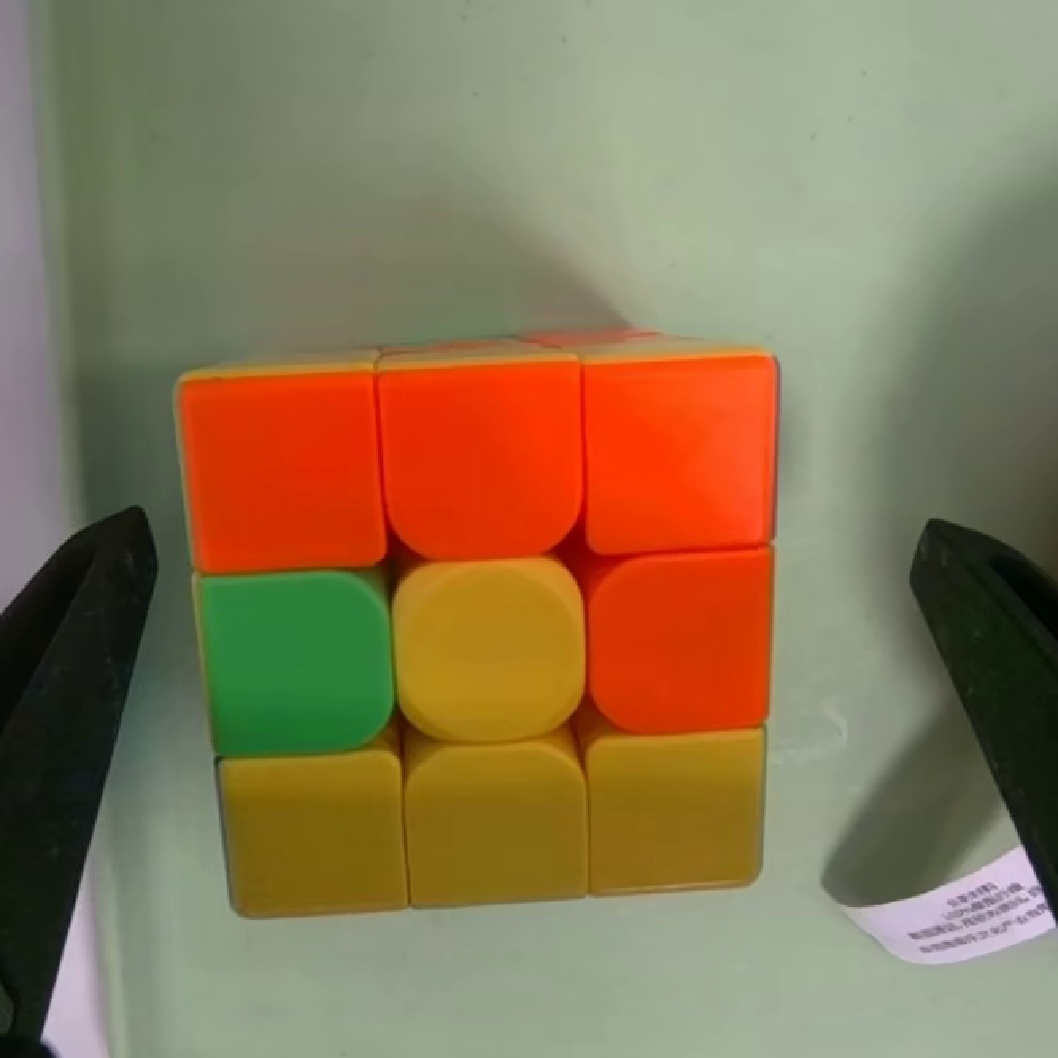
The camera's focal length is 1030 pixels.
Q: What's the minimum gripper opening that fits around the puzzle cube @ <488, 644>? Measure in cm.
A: Close to 1.9 cm.
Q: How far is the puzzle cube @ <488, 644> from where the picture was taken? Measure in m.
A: 0.100 m.
